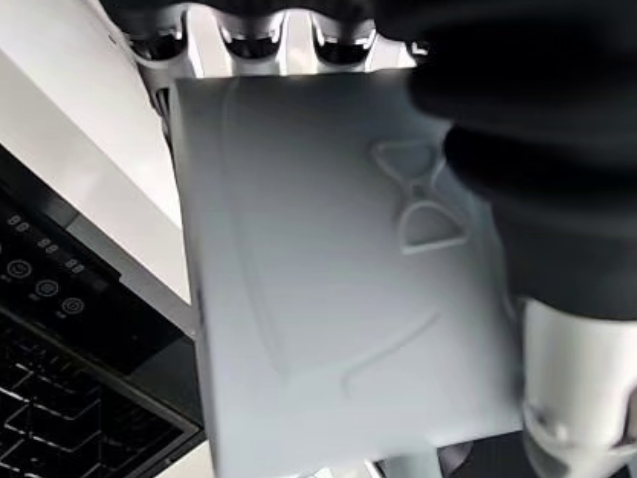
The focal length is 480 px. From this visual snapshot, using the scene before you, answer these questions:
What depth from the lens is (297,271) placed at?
0.263ft

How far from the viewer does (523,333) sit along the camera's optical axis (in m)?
0.08

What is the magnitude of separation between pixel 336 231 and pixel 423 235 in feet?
0.05

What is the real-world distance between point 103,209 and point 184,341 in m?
0.17

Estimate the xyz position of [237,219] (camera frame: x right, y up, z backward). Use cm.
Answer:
(-1.4, 0.3, -8.1)

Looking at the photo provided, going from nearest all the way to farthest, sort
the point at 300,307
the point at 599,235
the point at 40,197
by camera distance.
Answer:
the point at 599,235
the point at 300,307
the point at 40,197

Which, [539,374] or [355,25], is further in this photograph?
[355,25]

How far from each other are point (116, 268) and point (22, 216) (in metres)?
0.07

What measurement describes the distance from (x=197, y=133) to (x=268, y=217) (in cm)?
1.9

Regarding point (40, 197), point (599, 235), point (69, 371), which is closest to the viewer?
point (599, 235)

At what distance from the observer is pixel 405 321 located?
0.08 meters

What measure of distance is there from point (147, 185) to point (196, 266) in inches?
11.64

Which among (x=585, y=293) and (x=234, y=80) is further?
(x=234, y=80)

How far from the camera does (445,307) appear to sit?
0.268 ft

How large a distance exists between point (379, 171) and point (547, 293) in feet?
0.11

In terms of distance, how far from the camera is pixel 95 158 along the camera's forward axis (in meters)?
0.32

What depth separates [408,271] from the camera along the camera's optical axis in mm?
81

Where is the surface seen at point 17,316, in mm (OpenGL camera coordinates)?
(-244, -64, -397)

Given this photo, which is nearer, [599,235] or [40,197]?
[599,235]

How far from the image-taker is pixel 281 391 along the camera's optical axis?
81 millimetres

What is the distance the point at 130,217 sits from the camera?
35.2 cm

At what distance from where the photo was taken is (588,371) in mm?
69

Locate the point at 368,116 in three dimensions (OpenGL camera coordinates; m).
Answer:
(0.009, 0.022, -0.087)
